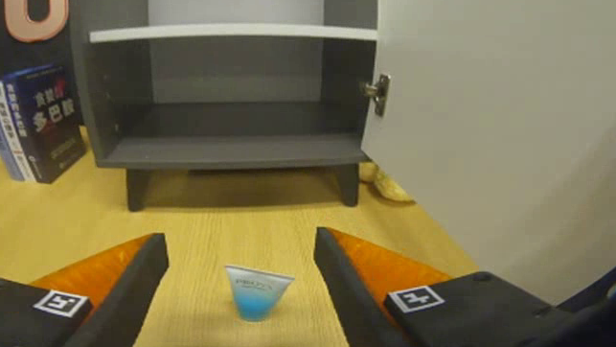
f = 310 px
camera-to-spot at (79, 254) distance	12.9 inches
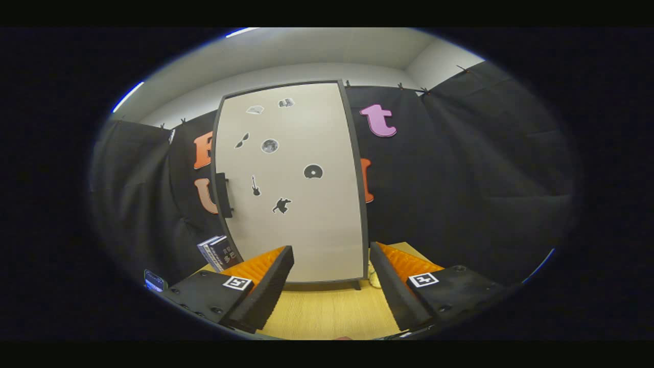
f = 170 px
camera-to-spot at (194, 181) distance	35.7 inches
